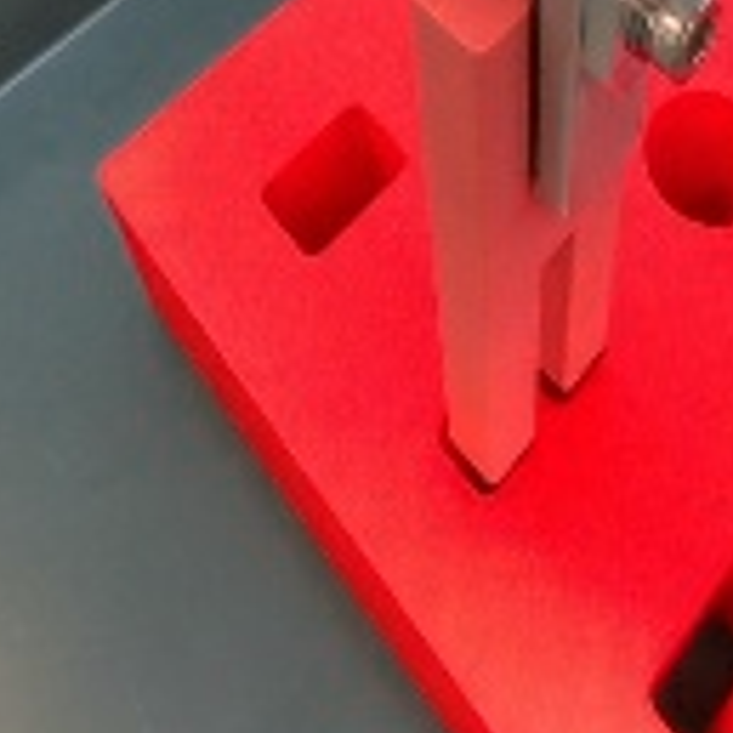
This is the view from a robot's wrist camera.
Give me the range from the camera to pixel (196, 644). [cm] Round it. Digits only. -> 25
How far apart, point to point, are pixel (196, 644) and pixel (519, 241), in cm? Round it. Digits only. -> 14
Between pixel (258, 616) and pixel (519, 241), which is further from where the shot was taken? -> pixel (258, 616)
